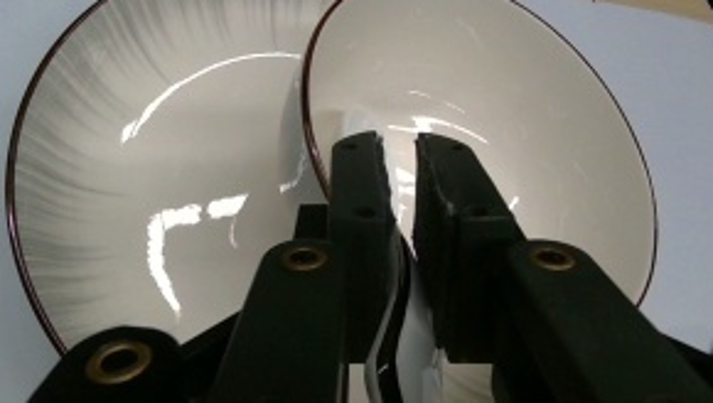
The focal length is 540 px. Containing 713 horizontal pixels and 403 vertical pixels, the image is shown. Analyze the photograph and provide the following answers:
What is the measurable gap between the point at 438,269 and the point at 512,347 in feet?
0.056

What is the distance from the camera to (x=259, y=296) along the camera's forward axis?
0.221ft

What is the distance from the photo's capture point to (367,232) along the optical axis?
0.266 feet

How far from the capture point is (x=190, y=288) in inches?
6.45

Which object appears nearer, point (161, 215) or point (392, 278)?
point (392, 278)

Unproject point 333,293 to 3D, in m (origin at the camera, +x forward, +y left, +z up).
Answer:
(0.068, 0.003, -0.012)

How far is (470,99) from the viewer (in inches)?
7.41

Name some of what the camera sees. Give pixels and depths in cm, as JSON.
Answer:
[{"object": "spoon", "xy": [399, 374], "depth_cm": 8.8}]

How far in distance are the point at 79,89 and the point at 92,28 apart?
0.76 inches

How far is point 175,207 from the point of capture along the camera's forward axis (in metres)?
0.172

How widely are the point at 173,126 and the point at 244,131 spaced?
0.080 feet

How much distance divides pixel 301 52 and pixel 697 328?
22.1cm

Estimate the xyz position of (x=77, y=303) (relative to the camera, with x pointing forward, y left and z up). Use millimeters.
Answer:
(138, 71, -26)

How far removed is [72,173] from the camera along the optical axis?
15.5 centimetres

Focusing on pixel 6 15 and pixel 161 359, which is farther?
pixel 6 15

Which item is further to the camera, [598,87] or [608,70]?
[608,70]

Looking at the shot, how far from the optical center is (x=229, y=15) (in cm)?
19.9

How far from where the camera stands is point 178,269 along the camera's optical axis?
165 mm
